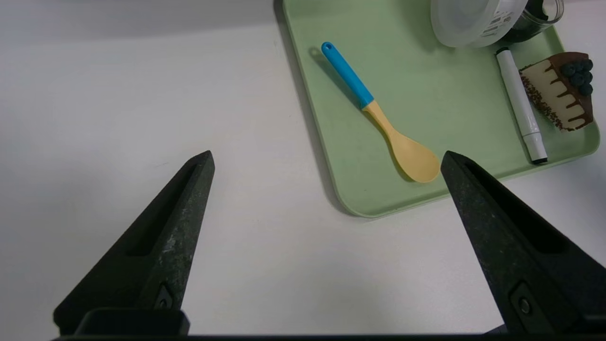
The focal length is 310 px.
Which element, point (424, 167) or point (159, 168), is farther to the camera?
point (424, 167)

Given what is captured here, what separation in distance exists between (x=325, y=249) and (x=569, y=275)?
9.08 inches

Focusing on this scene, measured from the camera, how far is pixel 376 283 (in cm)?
29.4

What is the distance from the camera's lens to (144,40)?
0.957ft

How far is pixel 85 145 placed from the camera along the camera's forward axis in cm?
26.0

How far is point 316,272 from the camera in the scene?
11.15 inches

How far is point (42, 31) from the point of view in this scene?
27.2 centimetres

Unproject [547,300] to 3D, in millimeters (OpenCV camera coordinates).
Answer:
(56, 30, 68)

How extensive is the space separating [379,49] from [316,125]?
0.127m

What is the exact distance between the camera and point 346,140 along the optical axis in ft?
1.042

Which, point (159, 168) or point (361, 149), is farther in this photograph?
point (361, 149)

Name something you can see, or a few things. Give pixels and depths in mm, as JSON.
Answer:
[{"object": "desk", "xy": [119, 103], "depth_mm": 274}]

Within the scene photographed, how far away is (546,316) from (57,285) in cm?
30.0

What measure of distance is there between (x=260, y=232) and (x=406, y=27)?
29.8cm

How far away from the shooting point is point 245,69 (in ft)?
1.016

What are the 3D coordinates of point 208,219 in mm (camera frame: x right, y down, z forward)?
(-82, 45, 271)

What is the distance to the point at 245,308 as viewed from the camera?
0.262 meters
